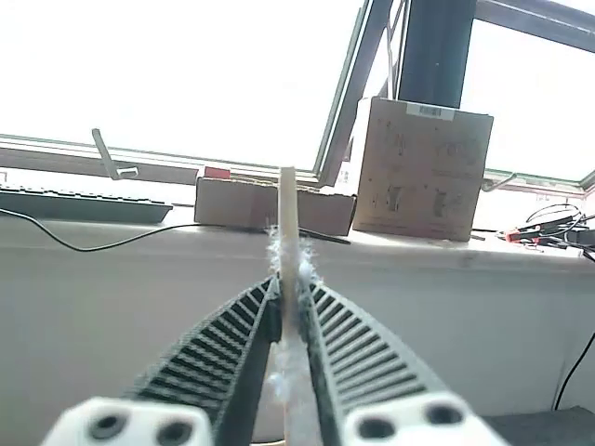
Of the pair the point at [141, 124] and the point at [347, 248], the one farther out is the point at [141, 124].
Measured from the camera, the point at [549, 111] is 1.004 meters away.
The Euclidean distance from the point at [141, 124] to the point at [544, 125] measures 0.930 meters.
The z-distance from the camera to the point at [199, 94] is 0.753 meters.
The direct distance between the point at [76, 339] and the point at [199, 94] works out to 0.472 meters.
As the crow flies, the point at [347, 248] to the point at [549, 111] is 0.803 meters.
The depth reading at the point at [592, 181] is 1.173 meters.
